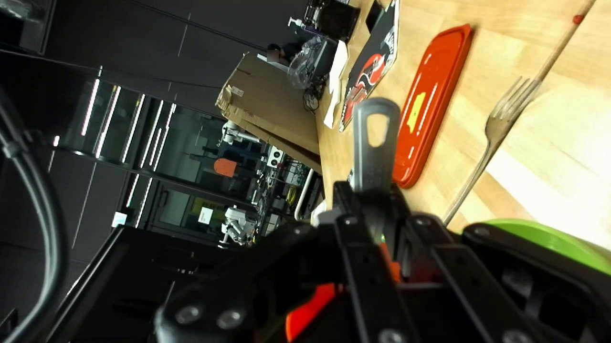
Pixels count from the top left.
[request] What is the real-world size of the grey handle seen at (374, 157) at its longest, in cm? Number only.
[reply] 4
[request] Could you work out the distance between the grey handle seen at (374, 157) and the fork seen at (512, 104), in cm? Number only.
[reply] 27
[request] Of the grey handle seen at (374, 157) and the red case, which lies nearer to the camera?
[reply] grey handle
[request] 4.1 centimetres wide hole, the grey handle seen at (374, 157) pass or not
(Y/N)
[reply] Y.
